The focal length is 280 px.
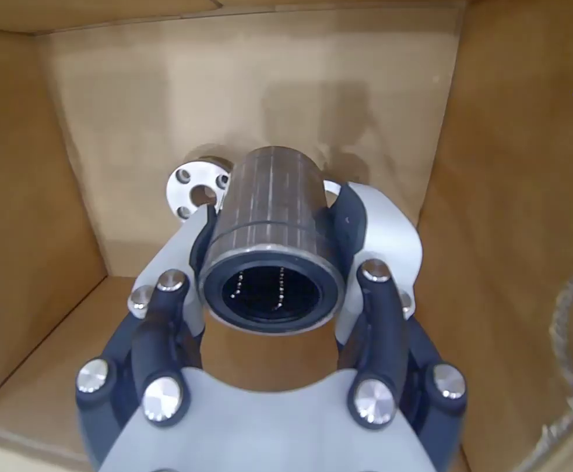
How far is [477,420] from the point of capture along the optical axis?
0.141m

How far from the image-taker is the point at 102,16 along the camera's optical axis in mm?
147

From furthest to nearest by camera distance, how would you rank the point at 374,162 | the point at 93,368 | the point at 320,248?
the point at 374,162
the point at 320,248
the point at 93,368

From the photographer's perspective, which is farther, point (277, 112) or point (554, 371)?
point (277, 112)

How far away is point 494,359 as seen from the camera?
5.18 inches

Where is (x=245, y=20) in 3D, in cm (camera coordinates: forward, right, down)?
(15.8, -2.6, -13.4)

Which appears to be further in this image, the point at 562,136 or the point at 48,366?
the point at 48,366

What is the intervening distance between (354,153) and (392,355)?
0.156 meters

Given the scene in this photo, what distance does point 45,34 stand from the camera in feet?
0.555

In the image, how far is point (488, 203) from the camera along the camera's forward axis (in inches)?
5.40

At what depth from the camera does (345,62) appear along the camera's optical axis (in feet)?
0.545

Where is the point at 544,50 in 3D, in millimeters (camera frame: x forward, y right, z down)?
(97, 102, -72)

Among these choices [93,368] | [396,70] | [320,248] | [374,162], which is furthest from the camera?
[374,162]

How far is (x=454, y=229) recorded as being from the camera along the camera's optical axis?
0.168 meters

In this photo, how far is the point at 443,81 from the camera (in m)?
0.167

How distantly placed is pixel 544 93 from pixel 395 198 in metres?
0.116

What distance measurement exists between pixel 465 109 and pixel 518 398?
14.5 centimetres

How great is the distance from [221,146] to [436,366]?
186mm

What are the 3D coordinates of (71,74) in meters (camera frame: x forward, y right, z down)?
(0.183, -0.160, -0.119)

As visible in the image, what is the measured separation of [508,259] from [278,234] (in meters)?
0.108

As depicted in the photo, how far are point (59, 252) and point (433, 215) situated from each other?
0.303 meters

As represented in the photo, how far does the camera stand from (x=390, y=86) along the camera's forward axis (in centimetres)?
17.1

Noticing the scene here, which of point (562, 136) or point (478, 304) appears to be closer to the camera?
point (562, 136)
